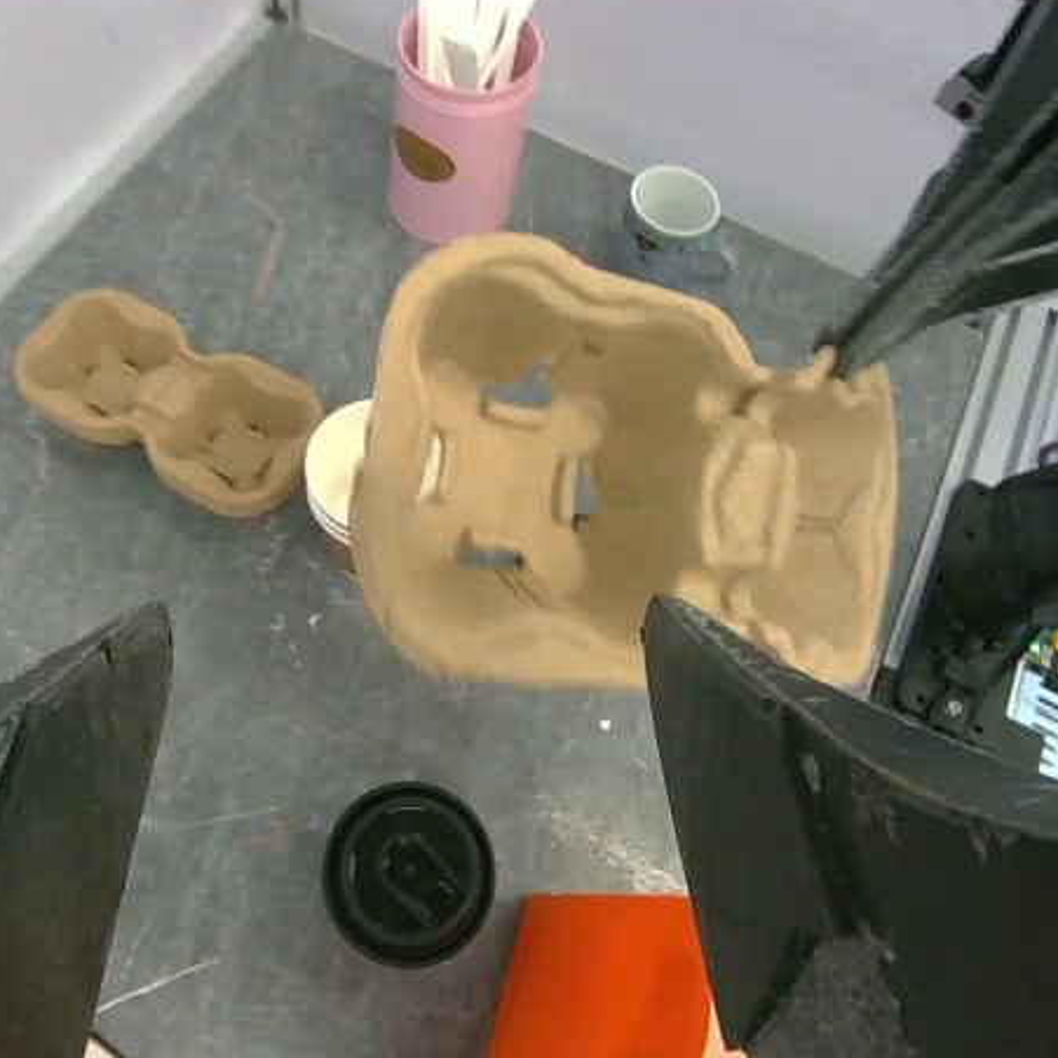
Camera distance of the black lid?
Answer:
Maybe 459mm.
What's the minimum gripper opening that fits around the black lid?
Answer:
It measures about 85mm.
